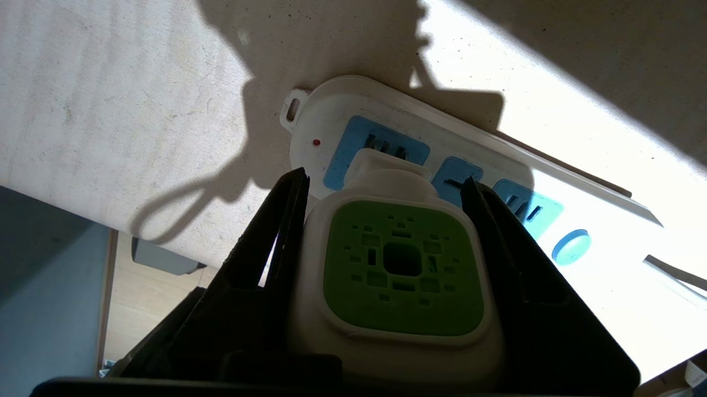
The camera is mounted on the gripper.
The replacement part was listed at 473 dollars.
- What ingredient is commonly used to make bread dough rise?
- Yeast
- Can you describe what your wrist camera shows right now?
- I'm looking down at a pale surface with a white power strip that has blue socket areas. In front of it, between my dark gripper fingers, is a white object with a green patterned face. Strong light casts dark shadows across the surface.
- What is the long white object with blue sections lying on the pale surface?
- It is a power strip.
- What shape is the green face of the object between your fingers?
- It is a square with rounded corners.
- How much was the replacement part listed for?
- 473 dollars
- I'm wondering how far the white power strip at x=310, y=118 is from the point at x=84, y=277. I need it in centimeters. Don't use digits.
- one hundred thirty centimetres
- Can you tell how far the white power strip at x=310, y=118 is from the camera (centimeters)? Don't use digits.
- fifteen centimetres
